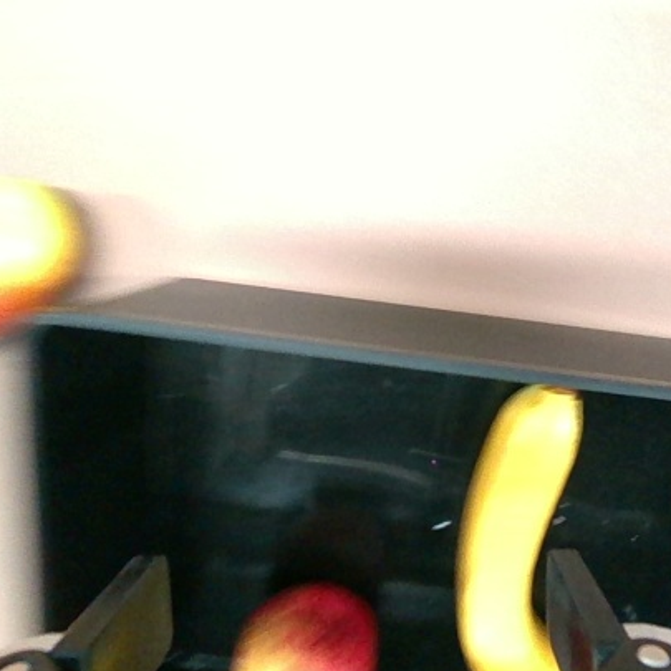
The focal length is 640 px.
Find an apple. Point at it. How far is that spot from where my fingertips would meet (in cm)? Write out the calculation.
Where the fingertips would meet: at (362, 568), depth ≈ 16.4 cm
Apple: at (307, 648), depth ≈ 29.4 cm
Forward = object depth - fingertip depth = 29.4 - 16.4 = 13.0 cm
Right of the fingertips ≈ -3.4 cm
Down from the fingertips ≈ 8.7 cm
Straight-line distance = √(forward² + right² + down²) = √(13.0² + (-3.4)² + 8.7²) = 16.0 cm
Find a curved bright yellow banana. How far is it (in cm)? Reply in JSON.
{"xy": [527, 454], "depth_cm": 28.9}
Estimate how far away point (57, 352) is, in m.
0.222
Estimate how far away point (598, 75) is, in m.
0.274
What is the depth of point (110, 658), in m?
0.119
